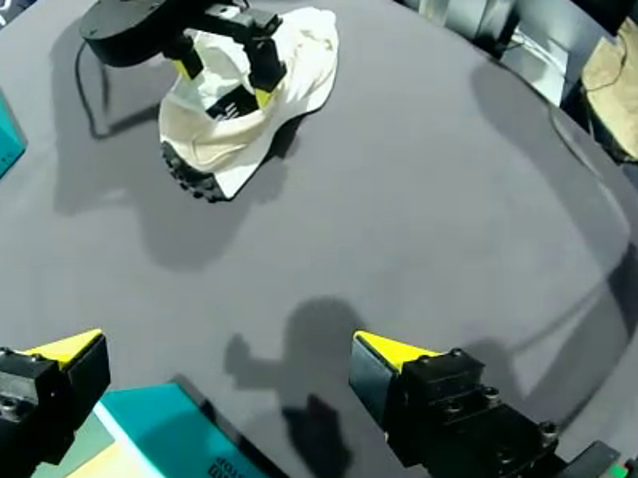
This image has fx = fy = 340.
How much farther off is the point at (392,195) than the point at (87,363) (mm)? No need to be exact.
272 mm.

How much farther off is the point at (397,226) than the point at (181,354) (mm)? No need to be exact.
53 mm.

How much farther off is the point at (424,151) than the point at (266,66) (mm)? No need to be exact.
130 mm.

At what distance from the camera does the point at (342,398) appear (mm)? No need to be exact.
282 mm.

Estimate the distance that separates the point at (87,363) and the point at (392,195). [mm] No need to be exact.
318 mm.

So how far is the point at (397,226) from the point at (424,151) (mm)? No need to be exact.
102 mm.

